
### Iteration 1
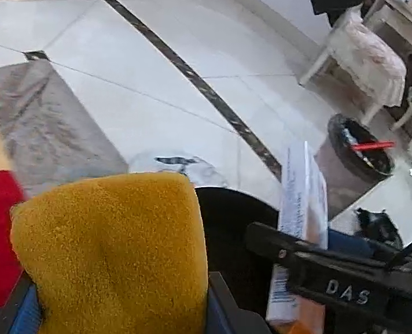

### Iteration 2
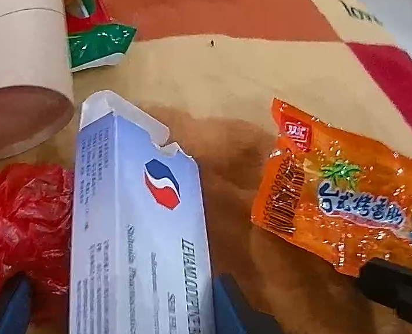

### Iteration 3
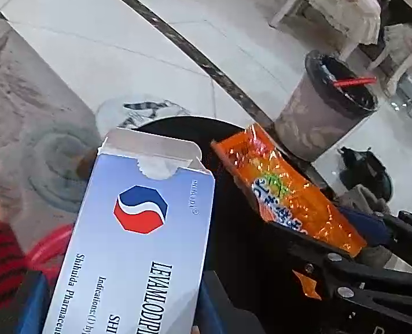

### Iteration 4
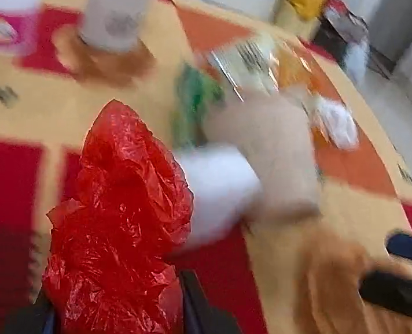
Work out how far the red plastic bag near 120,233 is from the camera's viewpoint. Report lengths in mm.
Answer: 95 mm
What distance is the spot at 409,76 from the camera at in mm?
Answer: 3056 mm
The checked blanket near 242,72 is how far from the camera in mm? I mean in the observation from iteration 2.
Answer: 202 mm
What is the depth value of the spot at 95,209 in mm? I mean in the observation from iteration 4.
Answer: 96 mm
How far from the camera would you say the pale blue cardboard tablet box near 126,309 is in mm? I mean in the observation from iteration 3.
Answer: 100 mm
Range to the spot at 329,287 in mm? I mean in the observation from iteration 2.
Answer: 141 mm
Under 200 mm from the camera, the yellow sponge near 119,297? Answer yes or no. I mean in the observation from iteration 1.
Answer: Yes
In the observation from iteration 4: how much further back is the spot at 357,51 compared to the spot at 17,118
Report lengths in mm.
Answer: 1709 mm
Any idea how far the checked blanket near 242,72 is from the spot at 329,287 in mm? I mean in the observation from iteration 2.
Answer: 125 mm
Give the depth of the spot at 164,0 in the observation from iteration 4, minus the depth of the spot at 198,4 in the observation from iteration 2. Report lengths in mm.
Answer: 268 mm
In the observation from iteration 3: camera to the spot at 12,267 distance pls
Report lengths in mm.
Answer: 140 mm
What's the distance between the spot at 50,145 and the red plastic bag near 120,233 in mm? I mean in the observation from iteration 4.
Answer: 160 mm
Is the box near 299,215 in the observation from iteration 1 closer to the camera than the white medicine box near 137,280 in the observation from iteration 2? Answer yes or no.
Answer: No
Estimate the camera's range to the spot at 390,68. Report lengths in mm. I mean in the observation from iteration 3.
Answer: 2170 mm
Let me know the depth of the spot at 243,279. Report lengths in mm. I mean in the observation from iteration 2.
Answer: 134 mm
